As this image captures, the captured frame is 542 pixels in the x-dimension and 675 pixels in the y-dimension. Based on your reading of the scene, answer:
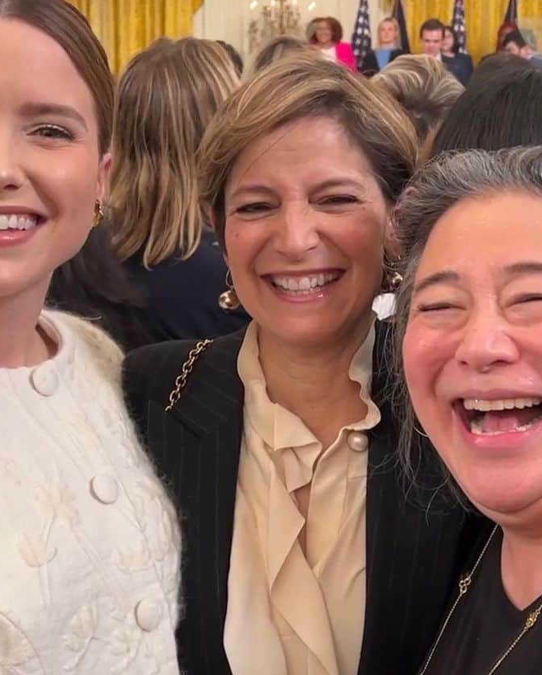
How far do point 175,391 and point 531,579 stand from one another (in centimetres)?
68

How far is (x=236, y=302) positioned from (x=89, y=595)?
865 mm

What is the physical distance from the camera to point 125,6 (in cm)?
1215

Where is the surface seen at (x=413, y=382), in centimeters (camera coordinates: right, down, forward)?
(18, 6, 143)

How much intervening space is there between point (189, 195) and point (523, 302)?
5.42 feet

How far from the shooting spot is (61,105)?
1.42m

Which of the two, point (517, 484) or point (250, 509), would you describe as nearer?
point (517, 484)

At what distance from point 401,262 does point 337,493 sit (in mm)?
387

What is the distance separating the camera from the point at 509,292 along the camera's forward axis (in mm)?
1335

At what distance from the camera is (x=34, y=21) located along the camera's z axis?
1.41m

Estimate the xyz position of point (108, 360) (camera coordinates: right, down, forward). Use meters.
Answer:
(-0.27, 0.04, 1.83)

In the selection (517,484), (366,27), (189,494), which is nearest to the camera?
(517,484)

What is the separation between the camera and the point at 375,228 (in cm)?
183

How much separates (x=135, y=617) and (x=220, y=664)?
0.26m

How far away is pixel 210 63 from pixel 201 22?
31.0 feet

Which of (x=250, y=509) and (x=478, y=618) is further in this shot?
(x=250, y=509)

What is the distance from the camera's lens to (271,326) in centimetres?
184

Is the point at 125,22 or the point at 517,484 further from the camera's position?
the point at 125,22

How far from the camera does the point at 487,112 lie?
1841 mm

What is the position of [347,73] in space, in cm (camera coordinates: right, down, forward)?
(13, -45, 186)

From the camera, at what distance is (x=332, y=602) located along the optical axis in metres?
1.73

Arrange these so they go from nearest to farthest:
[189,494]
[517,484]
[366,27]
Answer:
[517,484] < [189,494] < [366,27]

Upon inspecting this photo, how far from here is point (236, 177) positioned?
183cm
